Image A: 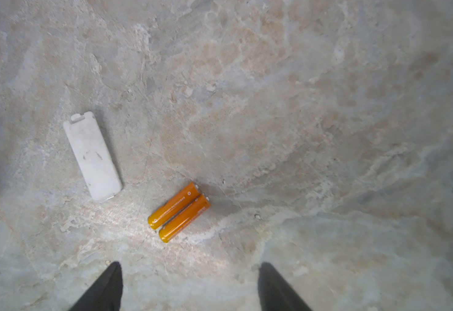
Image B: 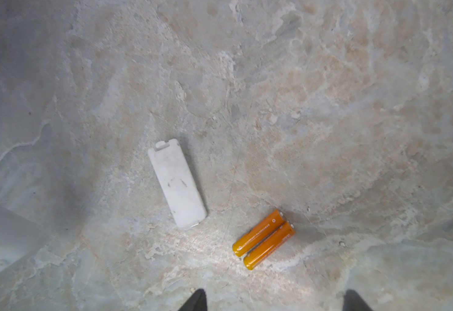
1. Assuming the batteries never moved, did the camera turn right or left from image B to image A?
Right
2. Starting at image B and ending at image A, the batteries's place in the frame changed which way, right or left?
Left
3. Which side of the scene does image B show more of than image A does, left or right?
Left
